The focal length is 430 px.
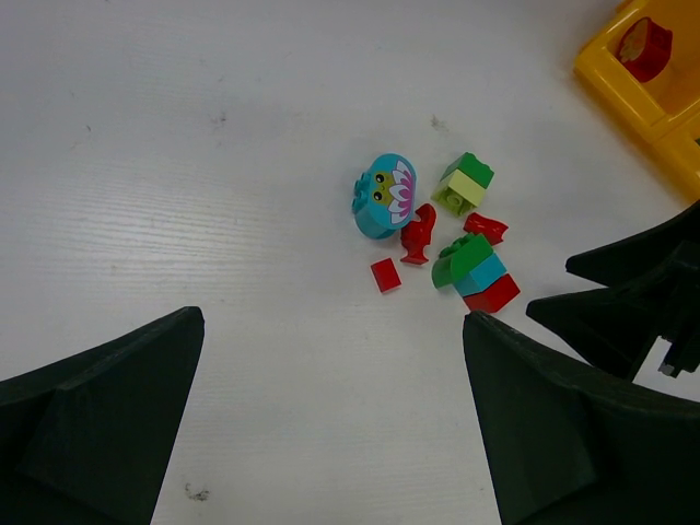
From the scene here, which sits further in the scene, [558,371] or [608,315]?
[608,315]

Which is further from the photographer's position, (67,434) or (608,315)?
(608,315)

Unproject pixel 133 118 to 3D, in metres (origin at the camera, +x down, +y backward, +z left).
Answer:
(-0.112, -0.316, 0.158)

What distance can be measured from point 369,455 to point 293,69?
1.043 feet

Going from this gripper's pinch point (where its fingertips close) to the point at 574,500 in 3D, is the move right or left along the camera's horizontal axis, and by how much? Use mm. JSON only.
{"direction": "right", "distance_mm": 47}

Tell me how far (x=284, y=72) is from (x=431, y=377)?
281 mm

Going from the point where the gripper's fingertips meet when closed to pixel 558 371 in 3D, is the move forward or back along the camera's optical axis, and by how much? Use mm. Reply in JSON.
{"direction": "back", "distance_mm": 59}

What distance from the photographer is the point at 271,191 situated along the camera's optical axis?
335 mm

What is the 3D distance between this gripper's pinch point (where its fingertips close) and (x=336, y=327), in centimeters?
18.1

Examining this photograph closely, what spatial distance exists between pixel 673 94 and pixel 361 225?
1.311ft

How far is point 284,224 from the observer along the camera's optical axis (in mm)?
333

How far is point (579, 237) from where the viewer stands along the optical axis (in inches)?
16.38

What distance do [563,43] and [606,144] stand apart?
0.123 meters

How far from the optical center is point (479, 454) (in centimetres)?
34.1

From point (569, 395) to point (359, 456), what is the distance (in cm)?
26.3

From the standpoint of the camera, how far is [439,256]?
366 mm

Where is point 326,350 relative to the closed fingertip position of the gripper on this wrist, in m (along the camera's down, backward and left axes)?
(0.044, -0.173, 0.009)

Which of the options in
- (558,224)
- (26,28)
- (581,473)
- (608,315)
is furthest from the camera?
(558,224)

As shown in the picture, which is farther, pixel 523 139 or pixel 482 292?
pixel 523 139

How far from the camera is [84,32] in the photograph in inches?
12.52

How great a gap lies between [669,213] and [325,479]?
451mm

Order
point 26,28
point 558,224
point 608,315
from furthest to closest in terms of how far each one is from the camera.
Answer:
point 558,224
point 26,28
point 608,315

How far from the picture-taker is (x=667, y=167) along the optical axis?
0.466 meters

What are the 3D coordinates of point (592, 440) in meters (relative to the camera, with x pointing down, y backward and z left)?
(0.029, -0.071, -0.041)

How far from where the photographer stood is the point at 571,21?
476 millimetres

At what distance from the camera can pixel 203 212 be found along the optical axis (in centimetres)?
31.7

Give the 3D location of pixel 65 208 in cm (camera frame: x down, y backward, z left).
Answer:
(-4.2, -29.0, 19.3)
